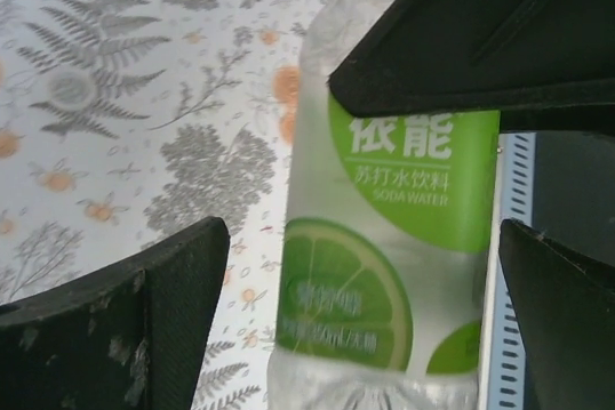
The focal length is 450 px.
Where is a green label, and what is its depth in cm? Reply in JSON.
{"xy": [422, 169], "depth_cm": 11.0}
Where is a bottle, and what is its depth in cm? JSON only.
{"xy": [374, 363], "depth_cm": 10.9}
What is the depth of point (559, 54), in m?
0.10
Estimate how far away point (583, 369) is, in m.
0.09
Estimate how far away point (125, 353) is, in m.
0.09
